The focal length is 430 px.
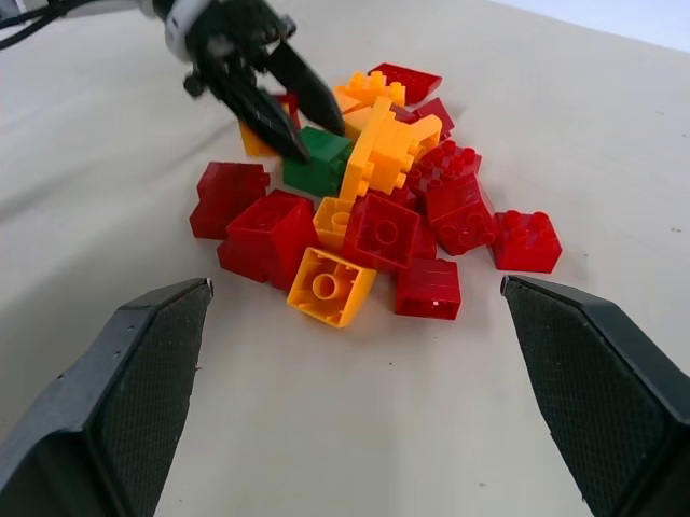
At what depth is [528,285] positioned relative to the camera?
0.300ft

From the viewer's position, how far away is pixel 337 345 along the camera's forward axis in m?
0.197

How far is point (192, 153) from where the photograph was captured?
1.014ft

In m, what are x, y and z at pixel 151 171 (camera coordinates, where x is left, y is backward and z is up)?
(0.130, -0.294, 0.059)

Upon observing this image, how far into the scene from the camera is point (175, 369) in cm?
7.9

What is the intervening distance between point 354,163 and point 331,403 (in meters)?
0.120

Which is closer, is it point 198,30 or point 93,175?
point 198,30

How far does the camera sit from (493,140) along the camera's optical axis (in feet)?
1.082

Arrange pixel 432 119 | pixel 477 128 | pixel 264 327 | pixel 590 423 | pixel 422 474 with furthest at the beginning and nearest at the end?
1. pixel 477 128
2. pixel 432 119
3. pixel 264 327
4. pixel 422 474
5. pixel 590 423

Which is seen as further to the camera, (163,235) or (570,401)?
(163,235)

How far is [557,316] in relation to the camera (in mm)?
80

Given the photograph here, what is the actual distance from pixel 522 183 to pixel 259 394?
0.724ft

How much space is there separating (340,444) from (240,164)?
0.596 feet

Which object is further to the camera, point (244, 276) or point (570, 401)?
point (244, 276)

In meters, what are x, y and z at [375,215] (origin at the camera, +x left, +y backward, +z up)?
(-0.018, -0.206, 0.020)

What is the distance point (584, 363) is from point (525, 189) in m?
0.238

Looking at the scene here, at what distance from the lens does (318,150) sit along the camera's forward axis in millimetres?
256

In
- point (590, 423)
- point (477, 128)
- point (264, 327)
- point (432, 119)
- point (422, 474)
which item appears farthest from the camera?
point (477, 128)

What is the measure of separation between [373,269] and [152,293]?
132 mm

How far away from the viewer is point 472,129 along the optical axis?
341mm

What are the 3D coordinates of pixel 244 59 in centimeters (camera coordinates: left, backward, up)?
(5.1, -22.9, 10.7)

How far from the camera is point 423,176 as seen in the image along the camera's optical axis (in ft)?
0.865

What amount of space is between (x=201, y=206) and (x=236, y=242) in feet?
0.169
